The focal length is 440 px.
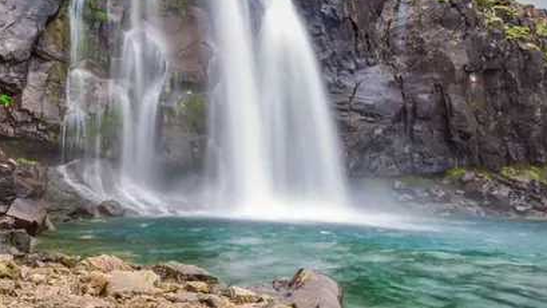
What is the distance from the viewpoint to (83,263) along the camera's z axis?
8.35 meters

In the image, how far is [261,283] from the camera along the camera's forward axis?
32.3 feet

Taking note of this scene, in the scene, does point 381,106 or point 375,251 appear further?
point 381,106

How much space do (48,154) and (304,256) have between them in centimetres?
1666

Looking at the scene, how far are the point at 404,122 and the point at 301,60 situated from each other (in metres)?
10.5

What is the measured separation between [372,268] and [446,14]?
31.9 metres

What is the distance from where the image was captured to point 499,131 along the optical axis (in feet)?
135

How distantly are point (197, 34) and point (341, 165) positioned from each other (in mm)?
14687

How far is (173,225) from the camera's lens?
19.2 metres

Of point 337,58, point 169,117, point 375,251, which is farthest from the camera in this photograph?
point 337,58

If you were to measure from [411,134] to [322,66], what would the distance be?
957 cm

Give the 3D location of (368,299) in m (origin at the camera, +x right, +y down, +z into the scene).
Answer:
(1.89, 2.90, 9.23)

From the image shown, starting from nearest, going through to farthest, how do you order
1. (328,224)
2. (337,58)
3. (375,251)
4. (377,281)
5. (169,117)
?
1. (377,281)
2. (375,251)
3. (328,224)
4. (169,117)
5. (337,58)

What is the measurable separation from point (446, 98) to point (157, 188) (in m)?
24.7

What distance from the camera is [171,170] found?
27893 millimetres

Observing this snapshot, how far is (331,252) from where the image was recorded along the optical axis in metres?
14.6

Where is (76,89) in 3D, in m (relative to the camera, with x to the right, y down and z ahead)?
(-11.20, -3.69, 24.38)

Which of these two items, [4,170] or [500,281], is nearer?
[500,281]

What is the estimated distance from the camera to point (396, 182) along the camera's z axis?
37.3 m

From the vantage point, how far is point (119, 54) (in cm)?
2622

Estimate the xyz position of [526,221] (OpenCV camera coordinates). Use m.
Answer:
(18.51, 4.89, 34.17)

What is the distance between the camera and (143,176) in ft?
87.4

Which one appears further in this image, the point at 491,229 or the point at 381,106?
the point at 381,106
